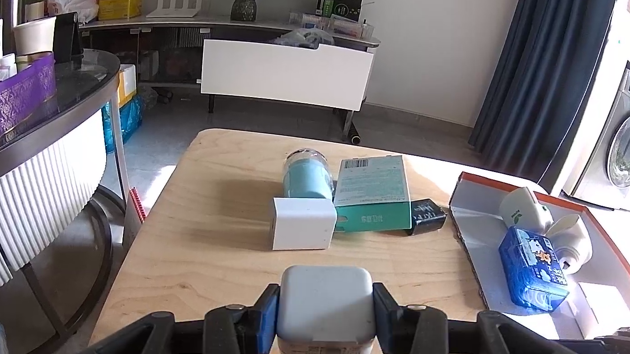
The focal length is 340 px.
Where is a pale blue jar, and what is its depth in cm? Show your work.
Pixel: (307, 173)
Opposite edges: (283, 171), (331, 175)
Span in pixels = √((331 − 283)² + (175 − 171)²) = 48 px
Actual span ≈ 4.6 cm
Depth = focal length × actual span / span in pixels = 340 × 4.6 / 48 = 32.6 cm
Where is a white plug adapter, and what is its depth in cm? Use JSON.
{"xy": [326, 307], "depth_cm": 12.6}
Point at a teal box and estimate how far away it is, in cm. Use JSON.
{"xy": [373, 193], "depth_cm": 30.4}
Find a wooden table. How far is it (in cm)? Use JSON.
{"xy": [219, 263], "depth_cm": 25.6}
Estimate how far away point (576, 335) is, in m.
0.249
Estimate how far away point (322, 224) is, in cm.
27.0
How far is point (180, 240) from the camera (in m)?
0.267
